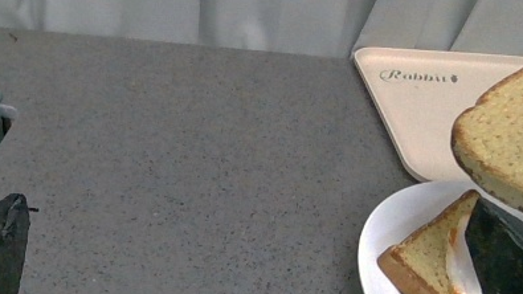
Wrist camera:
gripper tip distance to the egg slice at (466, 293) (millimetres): 306
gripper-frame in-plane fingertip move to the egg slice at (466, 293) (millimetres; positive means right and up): (166, -202)
